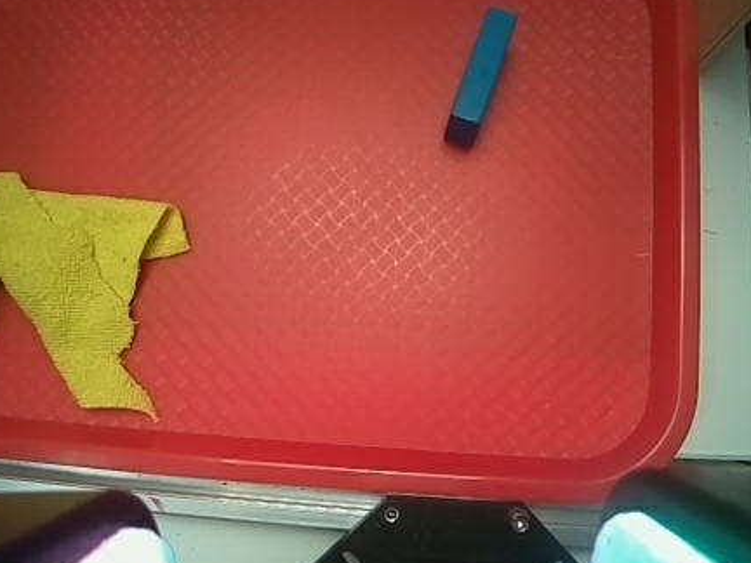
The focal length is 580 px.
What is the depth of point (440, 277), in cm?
29.3
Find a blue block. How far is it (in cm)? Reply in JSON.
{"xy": [480, 77], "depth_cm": 28.1}
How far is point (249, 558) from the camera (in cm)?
28.7
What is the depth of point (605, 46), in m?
0.305
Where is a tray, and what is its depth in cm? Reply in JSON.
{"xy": [358, 457], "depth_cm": 27.5}
